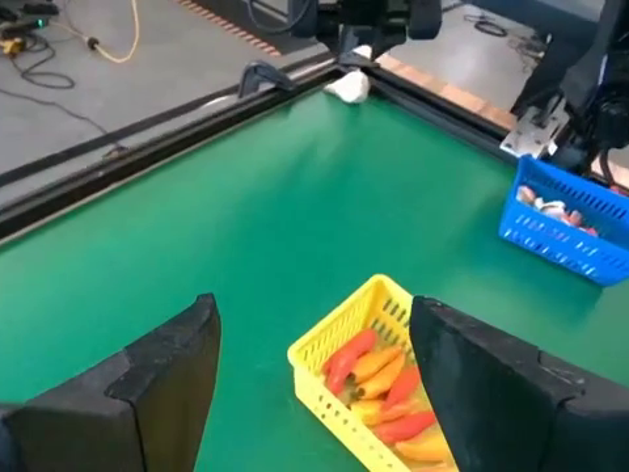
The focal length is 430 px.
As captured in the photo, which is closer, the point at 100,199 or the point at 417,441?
the point at 417,441

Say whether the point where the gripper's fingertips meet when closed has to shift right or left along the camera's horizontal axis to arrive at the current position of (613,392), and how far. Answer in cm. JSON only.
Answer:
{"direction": "right", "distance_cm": 4.2}

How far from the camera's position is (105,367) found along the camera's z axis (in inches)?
2.58

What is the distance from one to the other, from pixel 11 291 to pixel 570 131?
66.2 centimetres

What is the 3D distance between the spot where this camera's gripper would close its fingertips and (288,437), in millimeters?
225

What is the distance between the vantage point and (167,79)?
7.694ft

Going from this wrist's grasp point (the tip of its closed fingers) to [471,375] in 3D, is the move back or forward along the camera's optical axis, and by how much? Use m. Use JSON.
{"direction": "back", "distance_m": 0.030}

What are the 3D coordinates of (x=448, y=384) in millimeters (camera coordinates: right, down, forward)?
(27, 30, 88)

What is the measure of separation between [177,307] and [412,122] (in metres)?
0.487

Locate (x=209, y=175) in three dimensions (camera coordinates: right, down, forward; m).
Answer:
(-0.121, -0.069, 0.476)

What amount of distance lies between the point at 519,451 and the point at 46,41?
300.6 centimetres

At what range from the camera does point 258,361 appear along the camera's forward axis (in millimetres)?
333

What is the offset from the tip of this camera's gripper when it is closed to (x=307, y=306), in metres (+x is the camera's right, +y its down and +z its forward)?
(-0.008, 0.043, 0.272)

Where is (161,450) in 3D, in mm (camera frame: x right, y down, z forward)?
(-25, 34, 66)

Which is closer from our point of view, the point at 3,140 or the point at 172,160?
the point at 172,160

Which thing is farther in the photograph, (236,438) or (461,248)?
(461,248)

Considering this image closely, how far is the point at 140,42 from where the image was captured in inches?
101.60

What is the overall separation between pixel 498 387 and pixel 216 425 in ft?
0.864

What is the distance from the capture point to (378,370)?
0.337m

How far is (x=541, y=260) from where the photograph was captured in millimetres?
512

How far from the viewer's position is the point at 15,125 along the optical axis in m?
1.762

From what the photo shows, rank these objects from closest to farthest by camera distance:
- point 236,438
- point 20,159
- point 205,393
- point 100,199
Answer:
point 205,393 → point 236,438 → point 100,199 → point 20,159

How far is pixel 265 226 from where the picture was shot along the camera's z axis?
44.1 cm

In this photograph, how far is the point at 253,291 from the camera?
37.9 cm

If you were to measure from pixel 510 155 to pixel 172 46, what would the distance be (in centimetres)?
258.2

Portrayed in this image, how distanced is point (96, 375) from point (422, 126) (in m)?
0.678

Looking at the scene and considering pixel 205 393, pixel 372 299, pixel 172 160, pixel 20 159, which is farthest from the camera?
pixel 20 159
